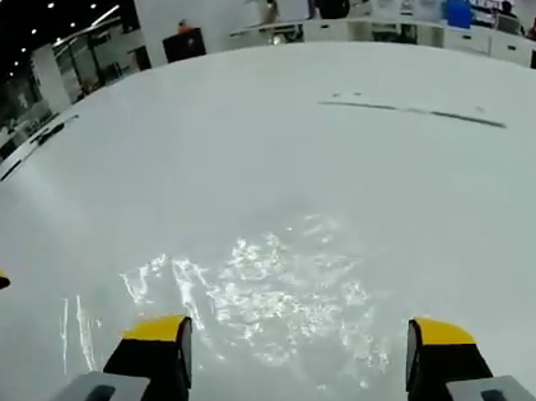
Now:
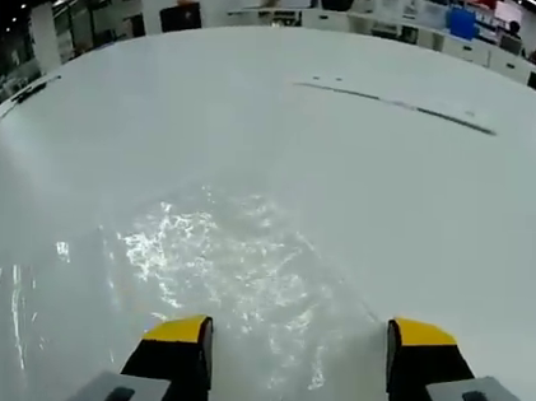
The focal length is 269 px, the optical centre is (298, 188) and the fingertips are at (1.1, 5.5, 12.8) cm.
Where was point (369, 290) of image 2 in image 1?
[409, 291]
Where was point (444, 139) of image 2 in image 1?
[461, 138]
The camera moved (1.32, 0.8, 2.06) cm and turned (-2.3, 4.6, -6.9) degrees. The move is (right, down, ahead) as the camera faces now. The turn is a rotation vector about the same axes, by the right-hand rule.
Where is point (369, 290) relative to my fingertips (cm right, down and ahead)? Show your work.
Match in image 1: (409, 291)
Lens distortion: too large to triangulate
Depth by eye ~ 14.3 cm
Right of the camera ~ 4.1 cm
Down from the camera ~ 5.9 cm
Offset = (right, down, depth) - fingertips = (4.1, 5.9, 14.3) - (1.1, 5.5, 12.8) = (3.0, 0.4, 1.5) cm
Between the fingers? no
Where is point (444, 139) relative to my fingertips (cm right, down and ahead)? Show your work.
Match in image 1: (461, 138)
Lens distortion: too large to triangulate
Depth by eye ~ 28.0 cm
Right of the camera ~ 17.3 cm
Down from the camera ~ -5.8 cm
Offset = (right, down, depth) - fingertips = (17.3, -5.8, 28.0) - (1.1, 5.5, 12.8) = (16.2, -11.3, 15.2) cm
Between the fingers? no
